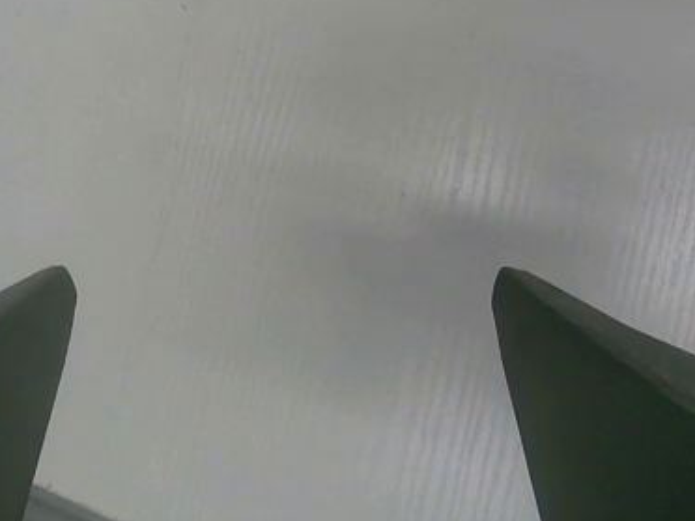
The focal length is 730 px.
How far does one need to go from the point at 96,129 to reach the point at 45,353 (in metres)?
0.20

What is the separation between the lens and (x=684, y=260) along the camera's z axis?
0.25 metres

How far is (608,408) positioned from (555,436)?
21 millimetres

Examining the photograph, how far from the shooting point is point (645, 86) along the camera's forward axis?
0.25m

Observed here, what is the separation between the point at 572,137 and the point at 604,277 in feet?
0.16

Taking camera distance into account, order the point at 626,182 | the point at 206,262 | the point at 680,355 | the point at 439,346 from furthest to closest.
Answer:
1. the point at 206,262
2. the point at 439,346
3. the point at 626,182
4. the point at 680,355

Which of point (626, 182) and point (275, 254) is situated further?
point (275, 254)

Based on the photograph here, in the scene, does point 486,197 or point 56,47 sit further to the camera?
point 56,47

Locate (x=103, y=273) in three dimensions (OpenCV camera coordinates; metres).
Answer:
(-0.107, 0.006, 0.312)

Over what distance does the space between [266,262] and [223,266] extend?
1.9 centimetres

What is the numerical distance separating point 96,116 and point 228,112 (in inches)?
2.51

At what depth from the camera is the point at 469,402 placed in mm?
275

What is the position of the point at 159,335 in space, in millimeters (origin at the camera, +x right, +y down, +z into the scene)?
(-80, 32, 307)

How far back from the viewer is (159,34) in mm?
295

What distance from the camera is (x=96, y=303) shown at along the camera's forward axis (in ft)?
1.03

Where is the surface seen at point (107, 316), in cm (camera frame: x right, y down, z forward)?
(-10.5, 2.4, 31.3)

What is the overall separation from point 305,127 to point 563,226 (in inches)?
4.01

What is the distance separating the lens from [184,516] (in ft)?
1.02

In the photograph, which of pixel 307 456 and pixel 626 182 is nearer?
pixel 626 182

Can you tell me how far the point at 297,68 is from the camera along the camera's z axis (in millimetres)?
281

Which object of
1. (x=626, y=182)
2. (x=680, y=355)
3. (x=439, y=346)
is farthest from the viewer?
(x=439, y=346)

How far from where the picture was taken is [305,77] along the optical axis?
0.28m

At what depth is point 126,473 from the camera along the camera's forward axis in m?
0.32
